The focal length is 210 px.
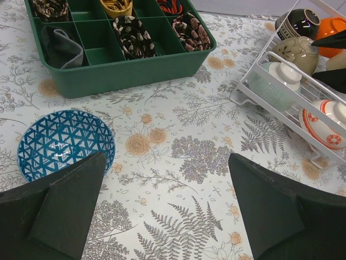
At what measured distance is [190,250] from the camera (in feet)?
1.027

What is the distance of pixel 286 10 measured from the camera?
0.688 meters

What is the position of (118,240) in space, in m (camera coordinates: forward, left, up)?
(0.294, 0.070, -0.152)

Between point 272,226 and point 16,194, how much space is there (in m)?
0.101

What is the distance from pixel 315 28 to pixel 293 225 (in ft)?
1.963

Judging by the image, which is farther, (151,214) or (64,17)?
(64,17)

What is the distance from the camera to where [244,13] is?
2.144 ft

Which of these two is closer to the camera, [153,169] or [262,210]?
[262,210]

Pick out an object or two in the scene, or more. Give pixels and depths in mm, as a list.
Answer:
- blue bowl [65,143]: 319 mm

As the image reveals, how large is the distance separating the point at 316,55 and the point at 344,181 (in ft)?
0.914

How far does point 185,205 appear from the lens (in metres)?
0.341

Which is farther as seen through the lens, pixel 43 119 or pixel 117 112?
pixel 117 112

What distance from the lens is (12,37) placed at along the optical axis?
15.36 inches

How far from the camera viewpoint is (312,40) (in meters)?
0.468

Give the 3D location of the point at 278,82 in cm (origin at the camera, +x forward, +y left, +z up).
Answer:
(37.1, -19.4, 8.8)

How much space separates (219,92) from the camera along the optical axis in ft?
1.539

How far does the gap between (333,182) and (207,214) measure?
30.3 cm

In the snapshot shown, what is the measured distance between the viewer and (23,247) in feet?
0.229
